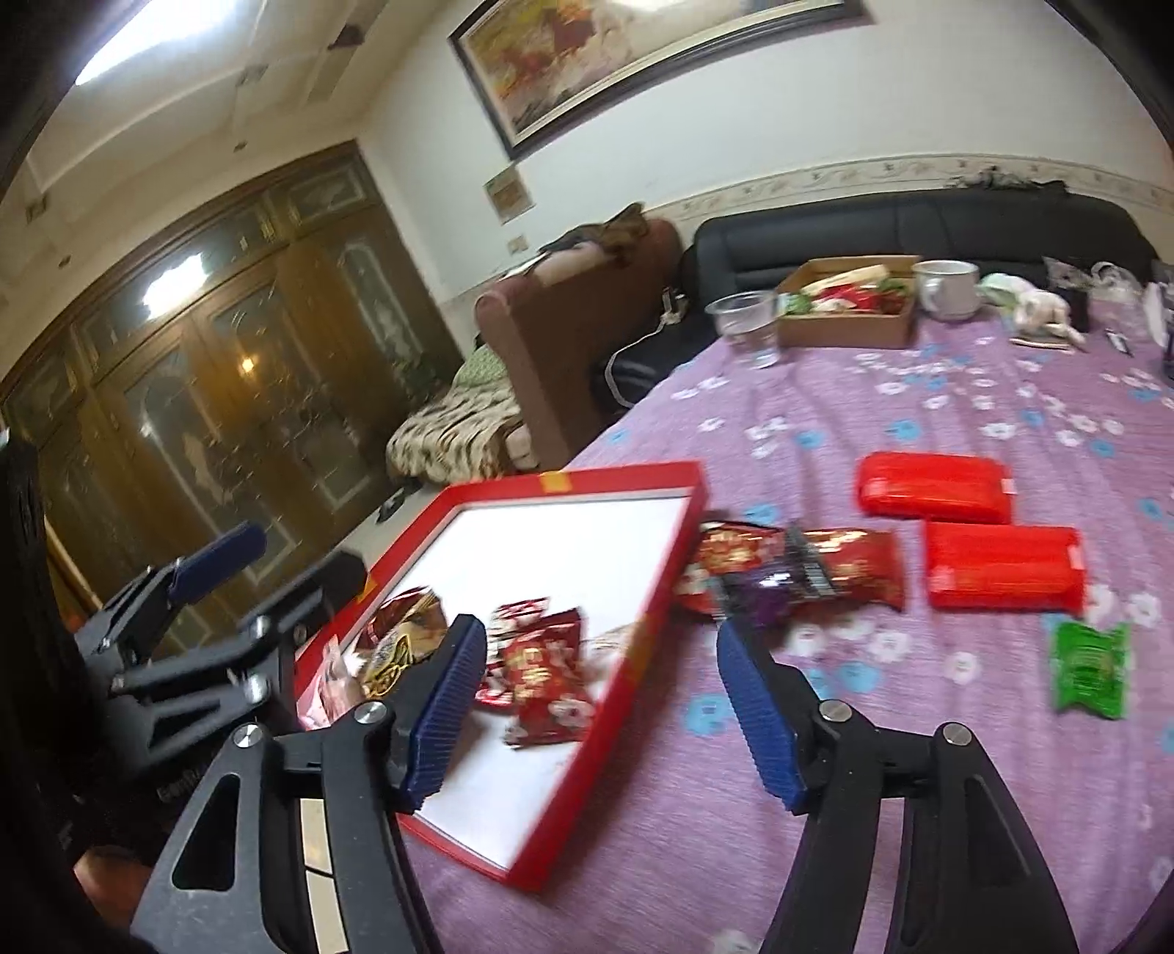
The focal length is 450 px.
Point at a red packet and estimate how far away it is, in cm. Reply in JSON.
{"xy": [547, 676], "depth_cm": 19.5}
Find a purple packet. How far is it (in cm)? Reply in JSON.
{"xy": [771, 588], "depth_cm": 20.3}
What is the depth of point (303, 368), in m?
2.399
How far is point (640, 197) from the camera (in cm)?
169.4
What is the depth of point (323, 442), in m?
2.582
